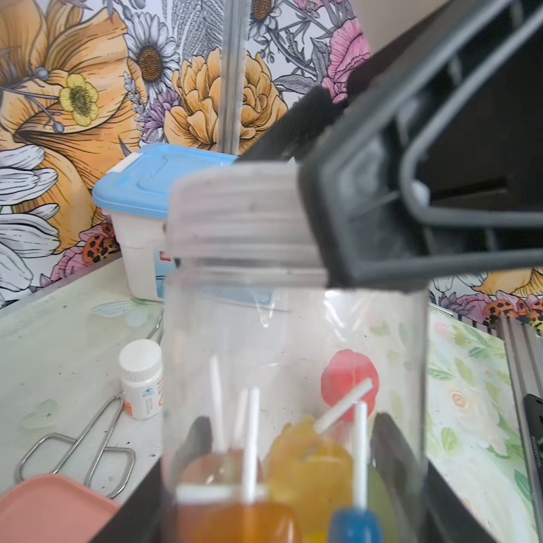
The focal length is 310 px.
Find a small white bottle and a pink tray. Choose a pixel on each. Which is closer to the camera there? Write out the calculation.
Small white bottle: at (142, 353), depth ≈ 33.5 cm
Pink tray: at (51, 510), depth ≈ 28.1 cm
Depths: 28.1 < 33.5
Closer: pink tray
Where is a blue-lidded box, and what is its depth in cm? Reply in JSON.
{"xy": [130, 193], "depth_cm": 40.3}
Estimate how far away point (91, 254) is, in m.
0.581
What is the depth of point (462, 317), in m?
0.701
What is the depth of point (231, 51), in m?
0.681
